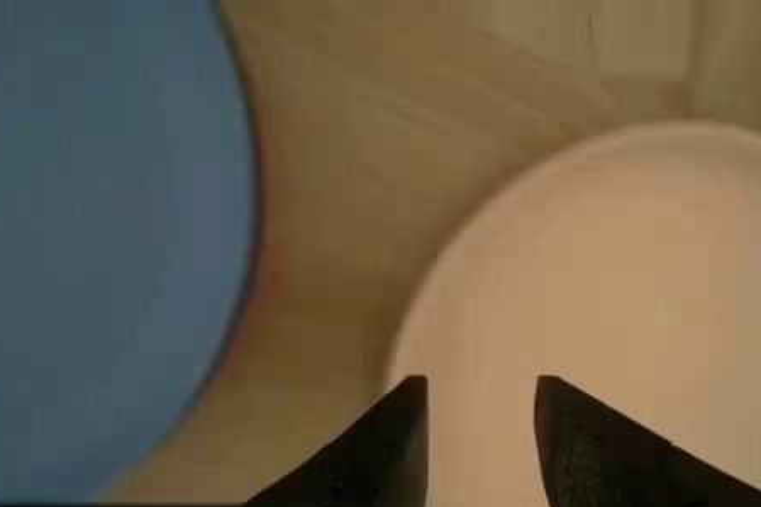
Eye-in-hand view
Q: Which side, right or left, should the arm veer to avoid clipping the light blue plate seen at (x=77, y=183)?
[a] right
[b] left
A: [a] right
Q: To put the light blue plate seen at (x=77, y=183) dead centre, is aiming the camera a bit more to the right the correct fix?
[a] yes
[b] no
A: [b] no
